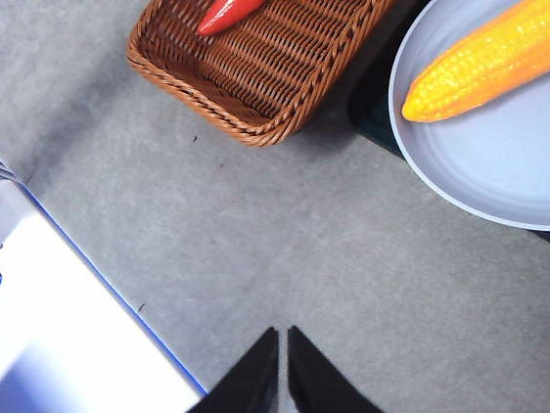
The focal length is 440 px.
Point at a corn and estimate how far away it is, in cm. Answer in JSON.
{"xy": [537, 34], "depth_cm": 25.8}
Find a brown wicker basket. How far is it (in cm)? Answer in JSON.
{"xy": [256, 77], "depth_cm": 39.5}
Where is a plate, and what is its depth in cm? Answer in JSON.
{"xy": [506, 160], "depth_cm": 28.6}
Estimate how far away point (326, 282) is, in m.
0.321
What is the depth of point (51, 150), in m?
0.482
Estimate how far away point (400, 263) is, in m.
0.303
